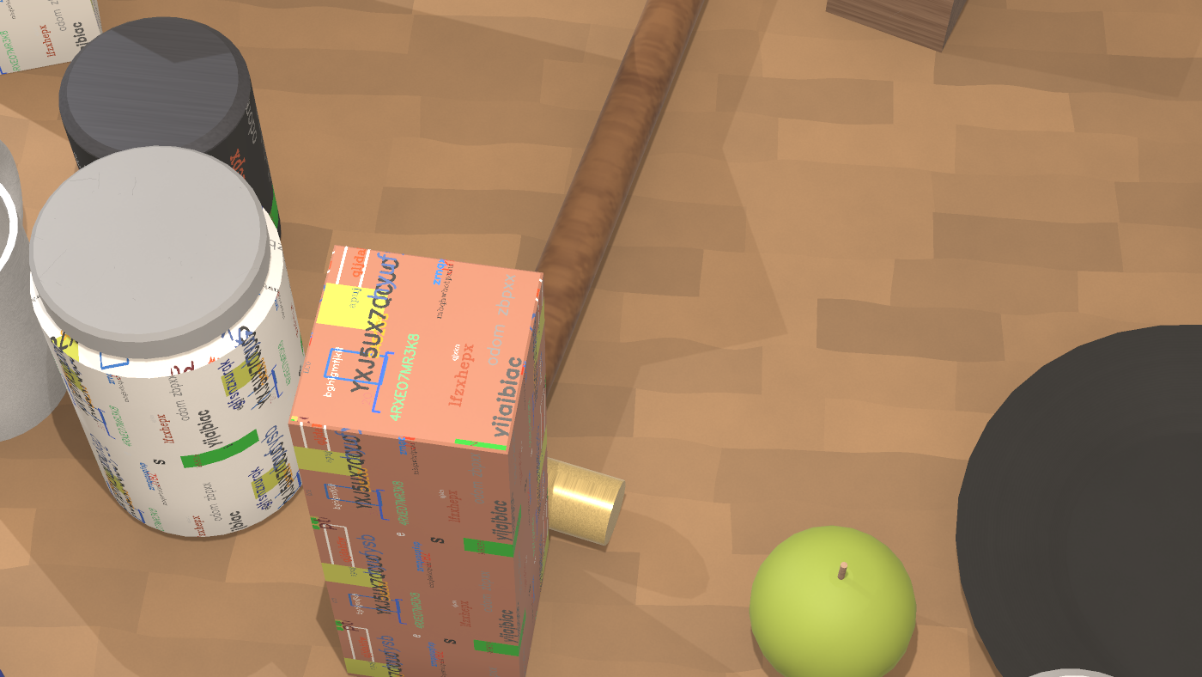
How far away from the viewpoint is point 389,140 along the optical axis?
932 millimetres

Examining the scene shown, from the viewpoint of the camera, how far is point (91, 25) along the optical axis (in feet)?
3.07

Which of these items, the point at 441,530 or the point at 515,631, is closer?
the point at 441,530

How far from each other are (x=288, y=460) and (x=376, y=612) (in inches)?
3.70

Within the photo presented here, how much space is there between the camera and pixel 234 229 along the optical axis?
725 mm

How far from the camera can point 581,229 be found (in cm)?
87.8

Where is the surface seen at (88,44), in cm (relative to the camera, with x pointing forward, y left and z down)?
(82.0, 20.1, -11.6)

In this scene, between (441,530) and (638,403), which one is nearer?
(441,530)

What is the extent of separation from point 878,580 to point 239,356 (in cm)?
24.5

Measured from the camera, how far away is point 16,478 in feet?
2.77

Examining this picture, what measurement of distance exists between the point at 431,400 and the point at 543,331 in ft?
0.21

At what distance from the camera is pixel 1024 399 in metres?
0.85

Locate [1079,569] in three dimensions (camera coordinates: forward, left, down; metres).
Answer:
(0.824, -0.189, 0.091)

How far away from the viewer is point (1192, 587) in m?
0.82

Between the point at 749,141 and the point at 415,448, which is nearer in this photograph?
the point at 415,448

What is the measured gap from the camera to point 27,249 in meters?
0.80

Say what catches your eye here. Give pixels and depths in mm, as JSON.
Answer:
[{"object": "jar", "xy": [173, 336], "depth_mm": 704}]

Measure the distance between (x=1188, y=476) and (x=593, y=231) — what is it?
264mm
